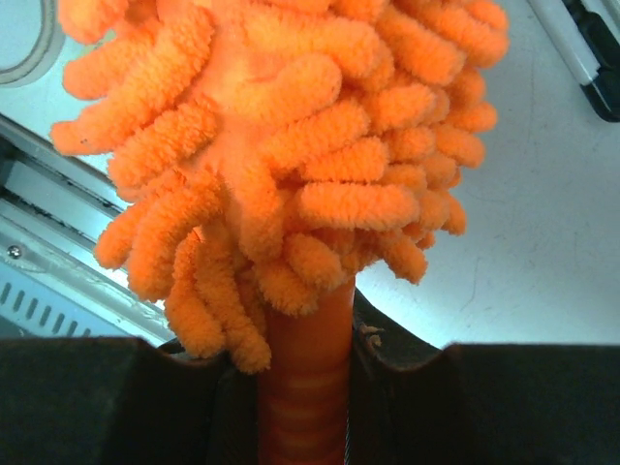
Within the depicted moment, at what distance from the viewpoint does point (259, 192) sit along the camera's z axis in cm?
6.9

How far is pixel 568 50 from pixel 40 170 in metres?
0.340

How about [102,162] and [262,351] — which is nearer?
[262,351]

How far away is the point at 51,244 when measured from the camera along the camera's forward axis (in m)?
0.265

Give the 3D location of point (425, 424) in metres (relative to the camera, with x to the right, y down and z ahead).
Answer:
(0.013, 0.021, 0.043)

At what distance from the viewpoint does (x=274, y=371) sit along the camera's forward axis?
0.084 m

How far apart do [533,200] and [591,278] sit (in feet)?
0.211

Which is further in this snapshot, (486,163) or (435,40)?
(486,163)

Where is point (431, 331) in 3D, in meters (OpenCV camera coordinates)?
(0.082, 0.064, 0.257)

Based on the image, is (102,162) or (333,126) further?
(102,162)

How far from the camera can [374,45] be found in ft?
0.201

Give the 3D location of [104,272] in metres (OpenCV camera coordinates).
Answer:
(-0.143, 0.025, 0.266)

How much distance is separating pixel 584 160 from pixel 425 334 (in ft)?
0.478

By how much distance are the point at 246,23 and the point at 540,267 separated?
24.7 cm

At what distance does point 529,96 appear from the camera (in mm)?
227

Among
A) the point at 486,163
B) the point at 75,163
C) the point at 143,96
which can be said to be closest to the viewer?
the point at 143,96

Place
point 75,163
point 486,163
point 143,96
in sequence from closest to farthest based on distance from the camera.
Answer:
point 143,96, point 486,163, point 75,163

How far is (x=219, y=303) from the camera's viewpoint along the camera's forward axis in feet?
0.236

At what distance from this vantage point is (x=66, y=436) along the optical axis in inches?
1.22

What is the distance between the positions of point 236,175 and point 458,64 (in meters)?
0.046

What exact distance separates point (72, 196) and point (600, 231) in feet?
1.132

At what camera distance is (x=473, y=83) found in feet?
0.274

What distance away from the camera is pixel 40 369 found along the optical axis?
0.033 m
